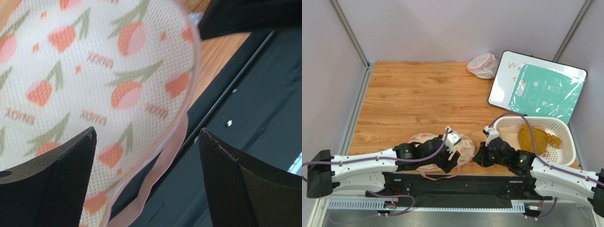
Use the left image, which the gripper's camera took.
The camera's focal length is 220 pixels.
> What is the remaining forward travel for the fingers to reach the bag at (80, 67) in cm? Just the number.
6.2
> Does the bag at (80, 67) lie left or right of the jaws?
left
